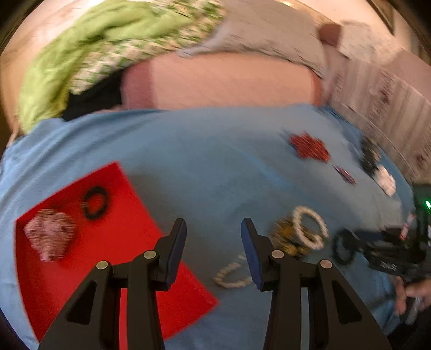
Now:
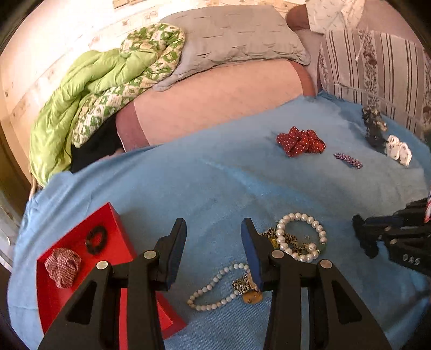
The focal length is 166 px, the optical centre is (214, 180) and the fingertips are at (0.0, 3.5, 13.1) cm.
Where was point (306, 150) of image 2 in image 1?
[315, 156]
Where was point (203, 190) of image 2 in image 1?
[222, 169]
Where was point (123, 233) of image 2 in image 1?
[133, 199]
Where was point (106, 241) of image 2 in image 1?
[109, 206]
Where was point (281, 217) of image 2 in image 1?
[295, 209]
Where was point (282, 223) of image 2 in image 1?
[297, 214]
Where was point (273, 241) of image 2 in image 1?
[288, 228]
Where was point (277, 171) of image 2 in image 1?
[290, 168]
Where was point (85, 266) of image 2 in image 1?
[81, 234]
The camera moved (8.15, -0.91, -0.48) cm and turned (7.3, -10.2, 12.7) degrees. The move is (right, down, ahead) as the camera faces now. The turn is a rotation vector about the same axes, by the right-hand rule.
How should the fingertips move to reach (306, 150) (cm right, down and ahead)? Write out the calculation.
Same point in image 1: (315, 156)
Lens distortion: too large to triangulate
Estimated depth ≈ 28.4 cm
Right of the camera ≈ 17.9 cm
Down from the camera ≈ -5.8 cm
From the fingertips = (right, down, depth) - fingertips = (17.9, -5.8, 28.4) - (0.0, 3.5, 13.1) = (17.9, -9.3, 15.3) cm
Between the fingers? no
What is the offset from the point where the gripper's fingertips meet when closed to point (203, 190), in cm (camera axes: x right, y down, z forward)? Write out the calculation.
Same point in image 1: (222, 169)
Lens distortion: small
With the camera's turn undone = (222, 169) rotated by (-7.3, 10.2, -12.7) degrees = (252, 185)
Shift in x = 252 - 203 = 49 px
Pixels from centre = 252 - 214 = 38 px
Depth = (focal length * move right - pixels from centre * move ahead) / shift = (166 * 8.15 - 38 * (-0.48)) / 49 = (1352.9 - (-18.24)) / 49 = 1371.14 / 49 = 28.0 cm
Right of the camera = (x - centre x) * depth / focal length = (203 - 214) * 28.0 / 166 = -1.9 cm
Down from the camera = (y - centre y) * depth / focal length = (190 - 180) * 28.0 / 166 = 1.7 cm
From the fingertips = (right, down, depth) - fingertips = (-1.9, 1.7, 28.0) - (0.0, 3.5, 13.1) = (-1.9, -1.8, 14.9) cm
Between the fingers? no
